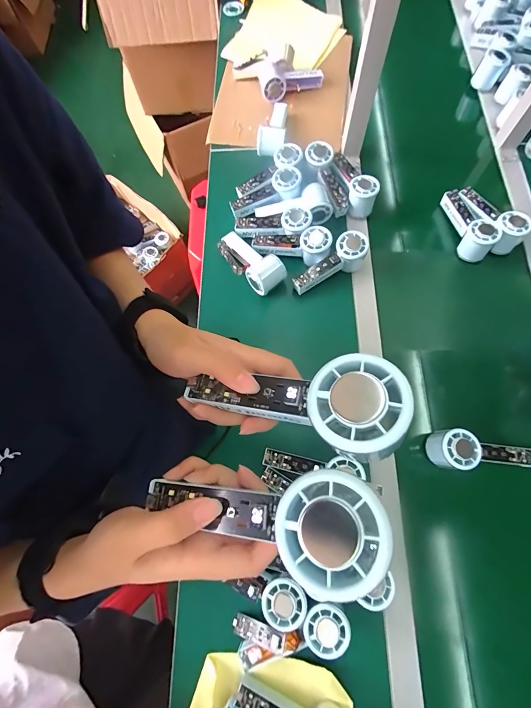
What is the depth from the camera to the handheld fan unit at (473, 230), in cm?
63.0
